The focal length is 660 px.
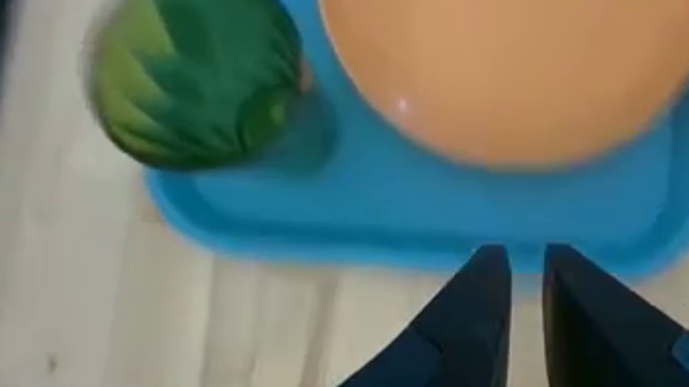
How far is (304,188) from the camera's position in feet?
1.486

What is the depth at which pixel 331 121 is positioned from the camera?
45.5 centimetres

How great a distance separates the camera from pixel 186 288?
0.460 meters

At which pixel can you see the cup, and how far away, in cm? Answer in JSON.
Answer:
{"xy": [196, 68], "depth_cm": 30.1}

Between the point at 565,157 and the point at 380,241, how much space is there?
0.131 metres

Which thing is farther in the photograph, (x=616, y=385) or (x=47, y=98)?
(x=47, y=98)

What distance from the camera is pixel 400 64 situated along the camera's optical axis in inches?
16.85

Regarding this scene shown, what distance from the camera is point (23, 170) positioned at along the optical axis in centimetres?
49.0

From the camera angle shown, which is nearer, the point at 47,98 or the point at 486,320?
the point at 486,320

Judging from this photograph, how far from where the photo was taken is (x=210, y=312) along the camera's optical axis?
0.455 m

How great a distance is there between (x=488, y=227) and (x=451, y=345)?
0.367 meters

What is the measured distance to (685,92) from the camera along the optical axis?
0.398m

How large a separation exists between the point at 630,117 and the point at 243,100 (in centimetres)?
23.8

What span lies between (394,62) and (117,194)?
0.208 m

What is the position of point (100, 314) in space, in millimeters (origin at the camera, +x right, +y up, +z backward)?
(-155, -78, -469)

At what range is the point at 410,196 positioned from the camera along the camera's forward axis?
1.439 ft

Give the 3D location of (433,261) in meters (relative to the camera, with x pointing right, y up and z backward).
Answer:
(0.057, -0.043, -0.416)

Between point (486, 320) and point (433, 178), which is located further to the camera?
point (433, 178)
